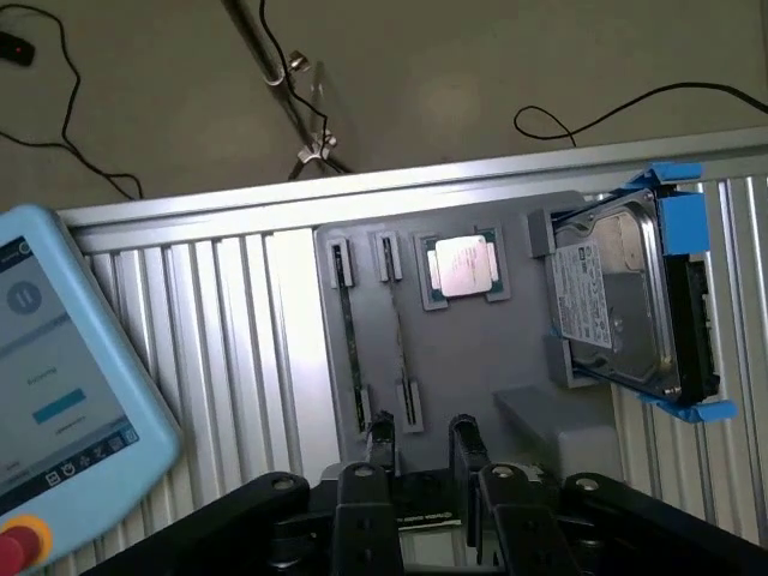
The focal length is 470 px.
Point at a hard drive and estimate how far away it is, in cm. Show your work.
Pixel: (628, 300)
Edge pixels: (616, 197), (640, 390)
Size in the image = √((640 - 616)² + (390 - 197)²) = 194 px
Physical size ≈ 10.0 cm
Depth = focal length × physical size / size in the image = 470 × 10.0 / 194 = 24.2 cm
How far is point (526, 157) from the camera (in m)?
0.36
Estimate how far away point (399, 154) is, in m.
1.22
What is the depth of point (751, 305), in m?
0.37
